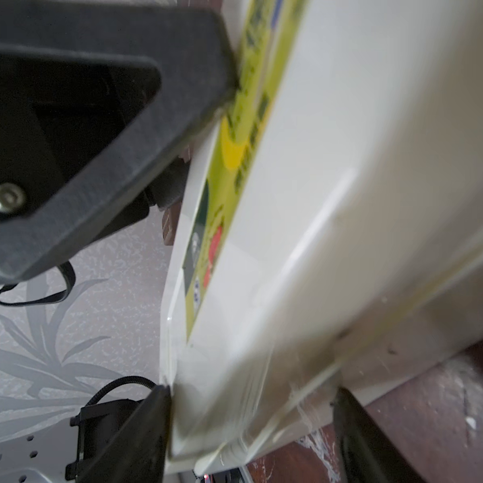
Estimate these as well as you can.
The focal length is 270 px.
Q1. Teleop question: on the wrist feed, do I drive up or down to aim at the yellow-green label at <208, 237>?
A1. up

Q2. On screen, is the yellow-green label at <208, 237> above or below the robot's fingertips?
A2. above

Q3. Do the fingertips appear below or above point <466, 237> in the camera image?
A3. below

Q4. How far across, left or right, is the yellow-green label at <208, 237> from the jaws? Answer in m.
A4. 0.012 meters to the left

